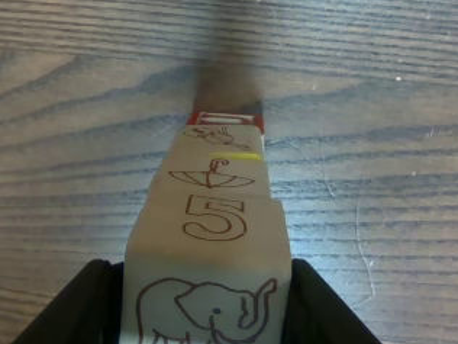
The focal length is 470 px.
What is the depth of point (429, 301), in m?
0.209
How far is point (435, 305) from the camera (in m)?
0.209
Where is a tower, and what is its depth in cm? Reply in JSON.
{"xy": [212, 206], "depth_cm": 10.6}
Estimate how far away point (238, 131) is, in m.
0.166
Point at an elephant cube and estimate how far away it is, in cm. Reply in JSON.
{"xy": [200, 315], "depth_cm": 8.4}
